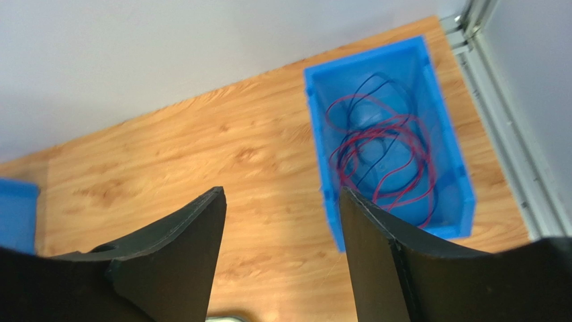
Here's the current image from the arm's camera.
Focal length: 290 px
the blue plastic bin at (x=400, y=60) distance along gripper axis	251 millimeters
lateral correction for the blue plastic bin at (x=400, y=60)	right
